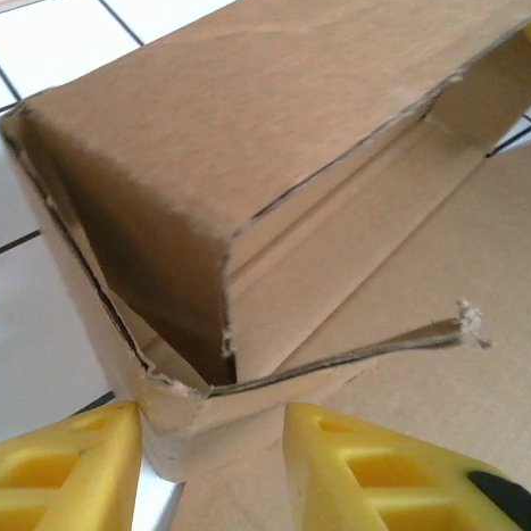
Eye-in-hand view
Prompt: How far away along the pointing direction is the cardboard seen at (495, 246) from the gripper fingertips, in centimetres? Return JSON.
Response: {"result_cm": 17.3}

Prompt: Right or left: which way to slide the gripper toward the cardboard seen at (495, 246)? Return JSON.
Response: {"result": "right"}

